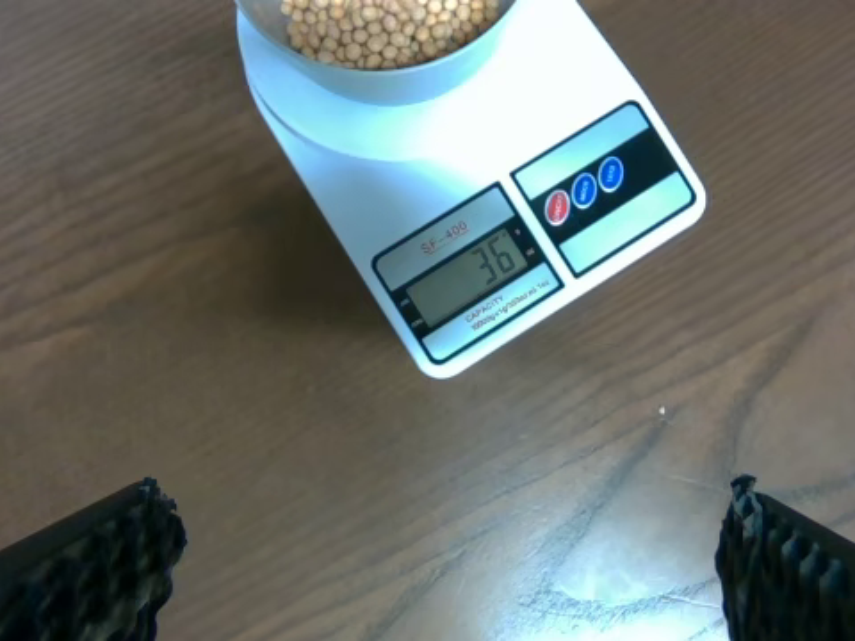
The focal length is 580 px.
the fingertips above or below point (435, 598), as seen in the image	above
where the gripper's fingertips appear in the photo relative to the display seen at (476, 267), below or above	below
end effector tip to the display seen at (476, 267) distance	17.0 cm
